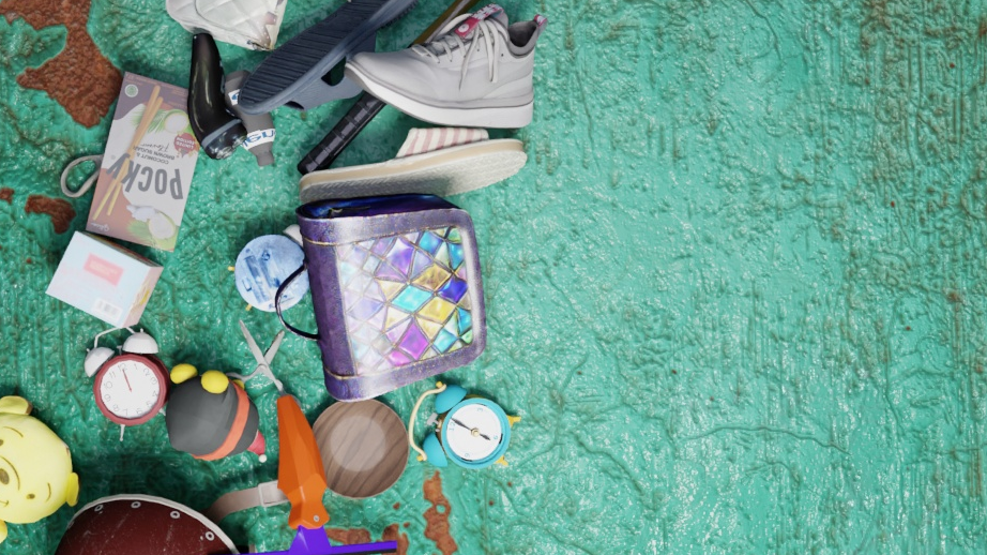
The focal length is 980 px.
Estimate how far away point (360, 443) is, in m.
1.147
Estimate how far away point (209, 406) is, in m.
1.076
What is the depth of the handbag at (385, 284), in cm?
109.0
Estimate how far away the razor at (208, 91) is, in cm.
110.3
